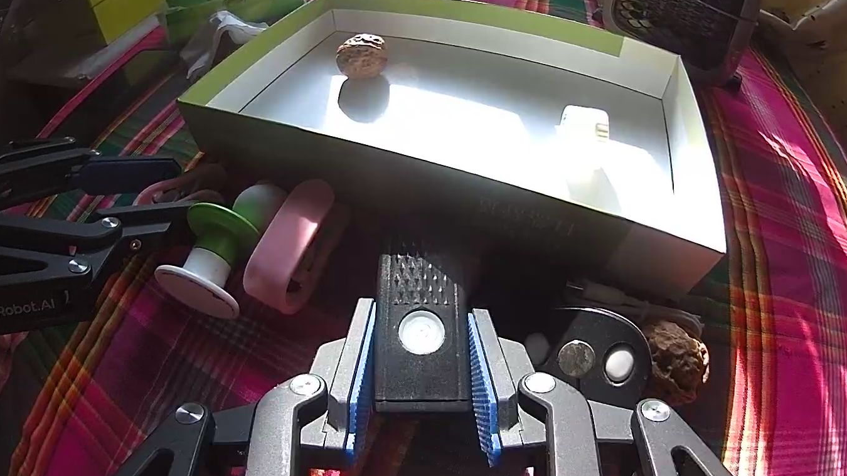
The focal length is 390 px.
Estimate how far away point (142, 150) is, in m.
0.198
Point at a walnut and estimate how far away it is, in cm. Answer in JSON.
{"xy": [679, 372], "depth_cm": 8.7}
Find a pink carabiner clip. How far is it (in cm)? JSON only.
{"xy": [288, 258], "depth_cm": 12.1}
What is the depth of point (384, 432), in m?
0.105
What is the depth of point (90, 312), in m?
0.086
